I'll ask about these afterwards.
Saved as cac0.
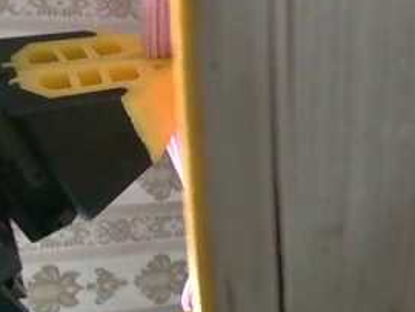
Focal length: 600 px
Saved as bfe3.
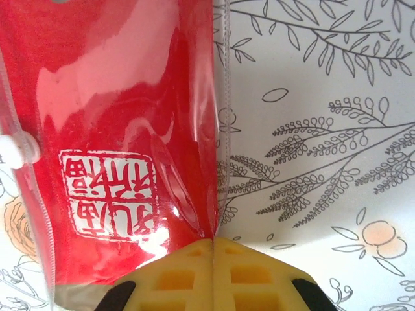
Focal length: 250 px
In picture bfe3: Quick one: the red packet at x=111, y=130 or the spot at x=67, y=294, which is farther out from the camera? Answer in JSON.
{"result": "spot at x=67, y=294"}
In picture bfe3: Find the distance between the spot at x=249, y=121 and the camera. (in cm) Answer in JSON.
{"result_cm": 8.3}
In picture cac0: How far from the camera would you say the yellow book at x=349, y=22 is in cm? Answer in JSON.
{"result_cm": 5.1}
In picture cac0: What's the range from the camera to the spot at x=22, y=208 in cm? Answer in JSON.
{"result_cm": 23.6}
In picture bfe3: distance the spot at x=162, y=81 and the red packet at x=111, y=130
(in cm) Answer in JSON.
{"result_cm": 2.6}
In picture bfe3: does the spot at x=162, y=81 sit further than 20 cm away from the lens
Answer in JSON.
{"result": false}
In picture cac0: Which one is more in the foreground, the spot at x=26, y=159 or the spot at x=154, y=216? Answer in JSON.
{"result": "spot at x=26, y=159"}
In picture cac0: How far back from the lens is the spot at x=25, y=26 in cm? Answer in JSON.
{"result_cm": 72.5}
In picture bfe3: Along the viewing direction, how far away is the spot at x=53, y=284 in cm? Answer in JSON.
{"result_cm": 12.2}
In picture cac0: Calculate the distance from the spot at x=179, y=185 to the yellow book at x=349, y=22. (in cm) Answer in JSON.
{"result_cm": 74.9}
